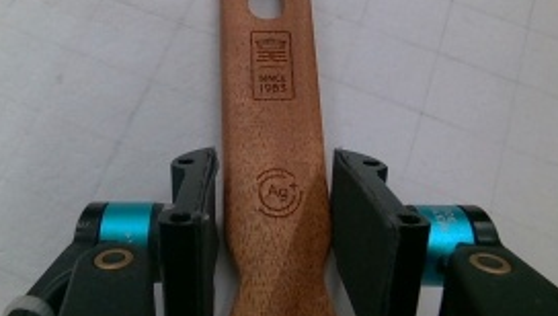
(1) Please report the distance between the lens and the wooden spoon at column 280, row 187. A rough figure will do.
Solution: 9 centimeters
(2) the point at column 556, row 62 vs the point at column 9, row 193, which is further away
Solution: The point at column 556, row 62
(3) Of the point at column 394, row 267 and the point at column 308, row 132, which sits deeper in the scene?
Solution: The point at column 308, row 132
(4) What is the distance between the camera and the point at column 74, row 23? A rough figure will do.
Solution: 12 centimeters
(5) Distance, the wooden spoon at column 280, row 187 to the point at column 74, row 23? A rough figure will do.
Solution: 8 centimeters
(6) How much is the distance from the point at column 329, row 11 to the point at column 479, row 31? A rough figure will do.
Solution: 4 centimeters
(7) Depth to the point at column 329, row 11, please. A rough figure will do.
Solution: 13 centimeters
